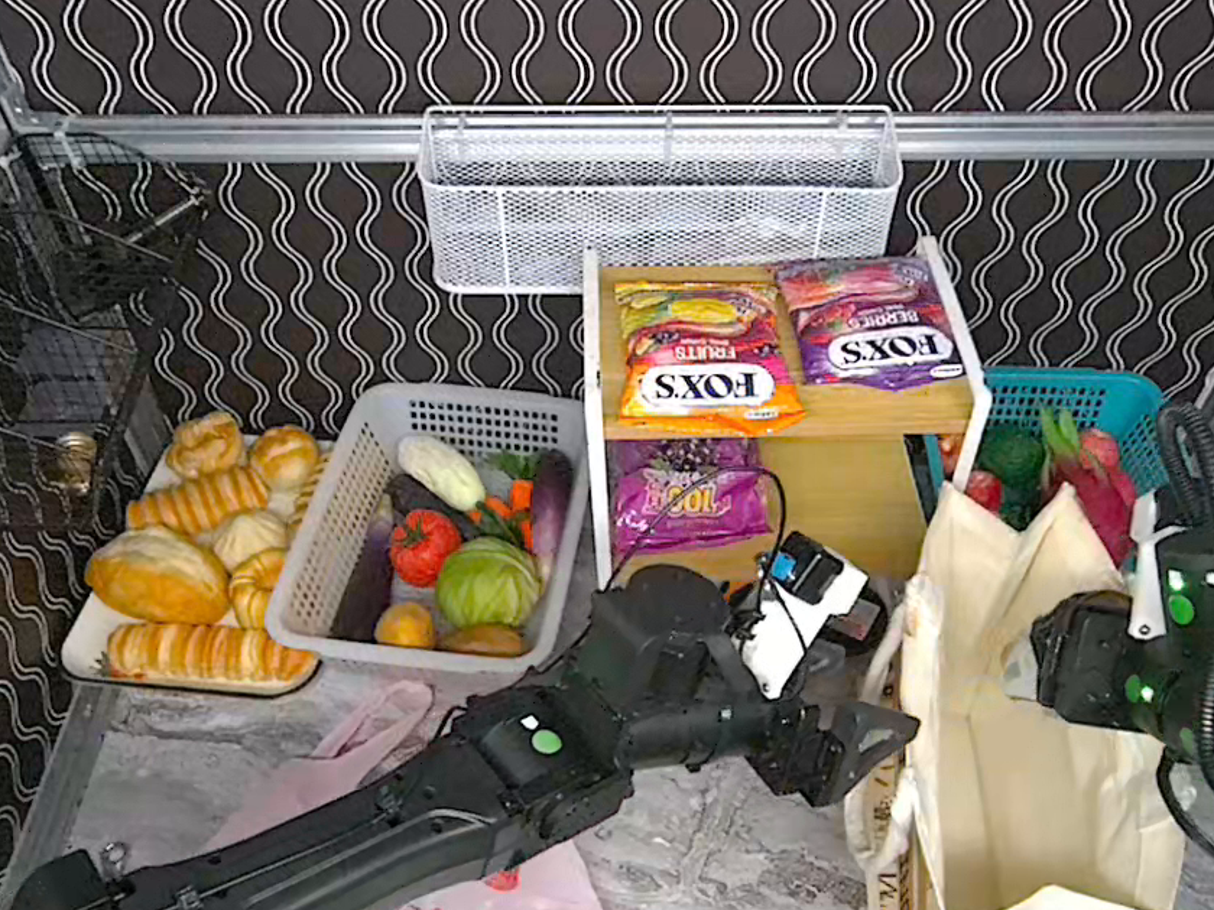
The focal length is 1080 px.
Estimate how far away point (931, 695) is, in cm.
74.5
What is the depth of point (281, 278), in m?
1.093
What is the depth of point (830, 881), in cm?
92.3
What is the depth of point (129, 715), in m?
1.019
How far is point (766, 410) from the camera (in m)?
0.779
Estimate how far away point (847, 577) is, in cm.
62.7
